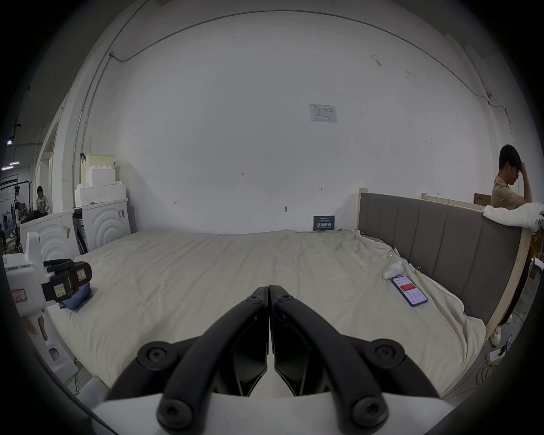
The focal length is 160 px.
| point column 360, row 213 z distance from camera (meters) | 1.097 |
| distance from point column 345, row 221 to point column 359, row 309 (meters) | 0.965 |
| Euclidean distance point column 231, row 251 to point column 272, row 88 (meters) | 1.303 |
